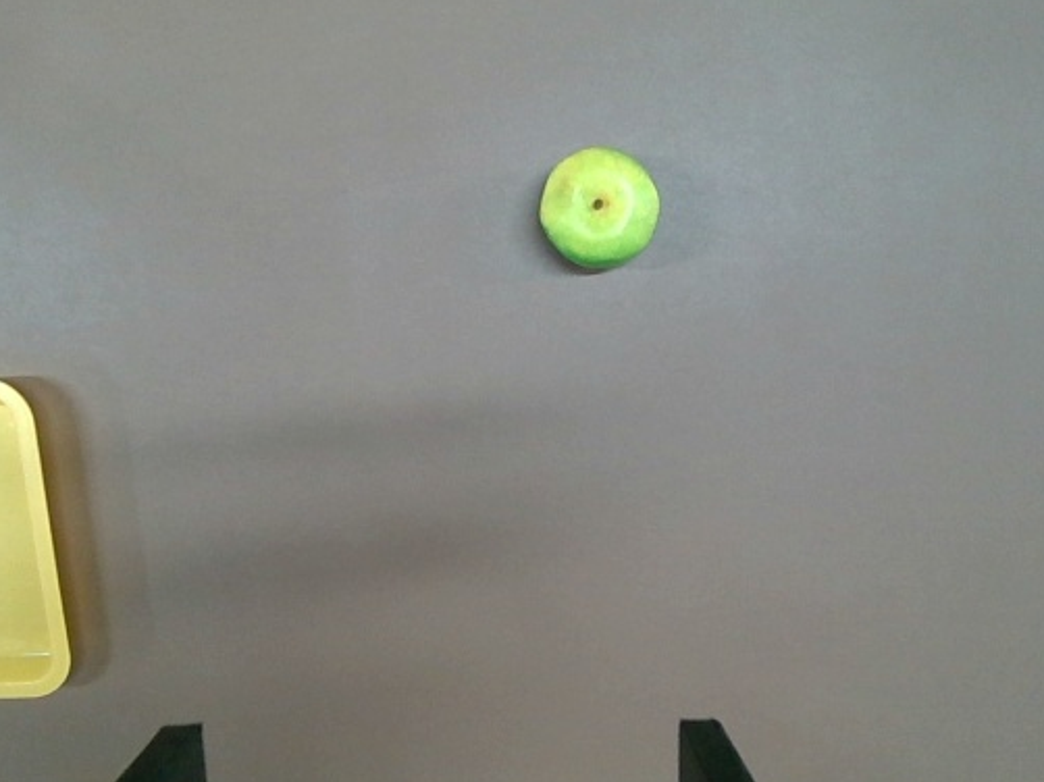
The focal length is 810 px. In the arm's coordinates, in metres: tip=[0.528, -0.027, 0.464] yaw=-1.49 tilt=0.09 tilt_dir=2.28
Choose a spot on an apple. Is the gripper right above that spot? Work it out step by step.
Apple: pixel (599, 211)
Going straight down, the gripper lands at: (521, 418)
Offset right in the image ≈ 0.054 m
Offset up in the image ≈ 0.147 m
Image right, in the arm's axes = (cos(yaw), sin(yaw)) = (cos(-1.49), sin(-1.49)) = (0.081, -0.997)
Image up, in the arm's axes = (-sin(yaw), cos(yaw)) = (0.997, 0.081)
Move = offset right * image right + offset up * image up = 0.054 * (0.081, -0.997) + 0.147 * (0.997, 0.081) = (0.151, -0.042) m
Target = tip + move = (0.528, -0.027) + (0.151, -0.042) = (0.679, -0.069) m
Distance to move = sqrt(0.151^2 + (-0.042)^2) = 0.157 m
Lined up (within 0.02 m)? 0.157 >= 0.02, so no
